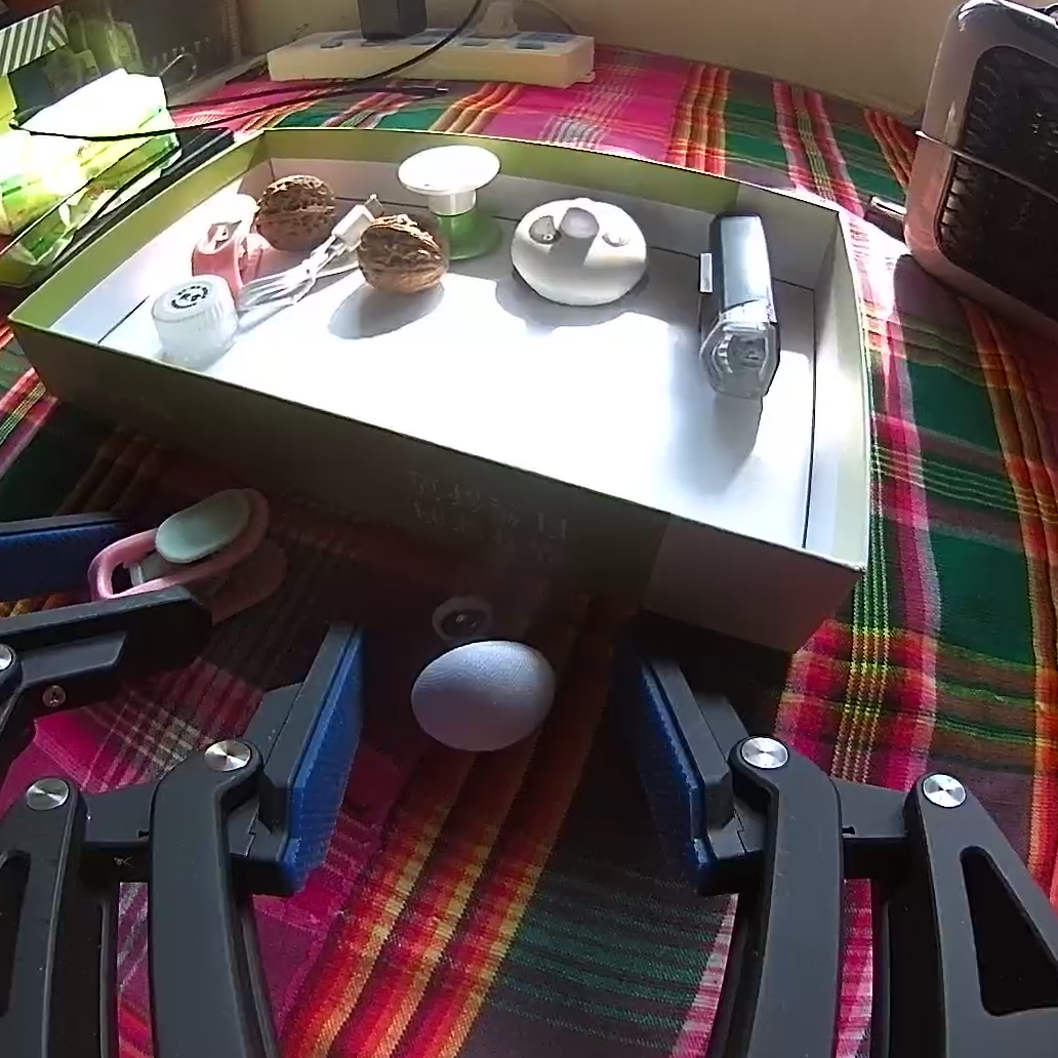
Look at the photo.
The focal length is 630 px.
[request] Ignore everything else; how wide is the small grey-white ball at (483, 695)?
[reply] 1 inch
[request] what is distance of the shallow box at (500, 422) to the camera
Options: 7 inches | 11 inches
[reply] 7 inches
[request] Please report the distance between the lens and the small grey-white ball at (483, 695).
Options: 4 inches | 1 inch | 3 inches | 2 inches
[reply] 4 inches
